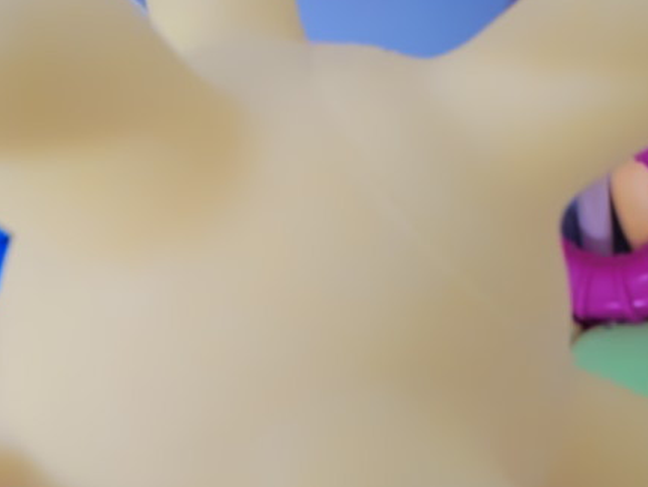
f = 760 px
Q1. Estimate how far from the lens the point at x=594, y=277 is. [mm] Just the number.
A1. 297

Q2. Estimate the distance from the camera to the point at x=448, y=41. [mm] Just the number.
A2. 306

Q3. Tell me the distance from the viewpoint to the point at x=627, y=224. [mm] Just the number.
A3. 309

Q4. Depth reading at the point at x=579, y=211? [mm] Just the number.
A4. 319

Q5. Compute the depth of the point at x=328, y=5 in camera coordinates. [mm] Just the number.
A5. 303

